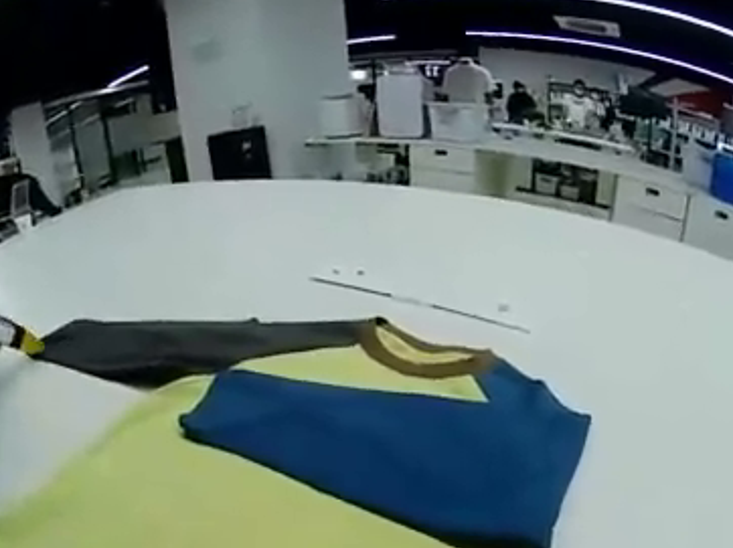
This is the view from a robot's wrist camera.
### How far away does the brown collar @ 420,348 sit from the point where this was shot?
40.4 centimeters

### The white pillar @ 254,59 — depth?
262.9 centimeters

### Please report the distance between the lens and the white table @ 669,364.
38.0 centimeters

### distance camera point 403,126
244.7 centimeters

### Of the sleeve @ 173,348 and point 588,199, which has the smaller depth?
The sleeve @ 173,348

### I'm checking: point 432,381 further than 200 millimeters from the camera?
Yes

